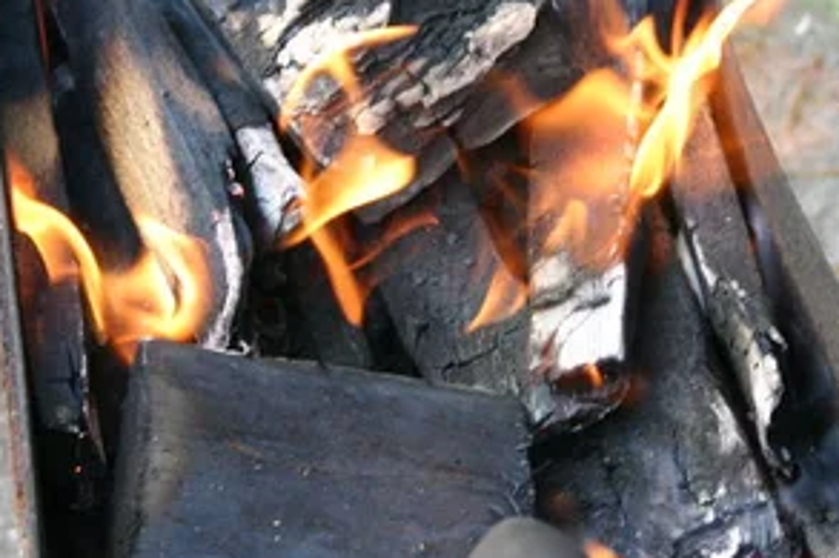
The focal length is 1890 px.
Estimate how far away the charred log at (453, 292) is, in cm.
178.7
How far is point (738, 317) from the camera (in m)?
1.75
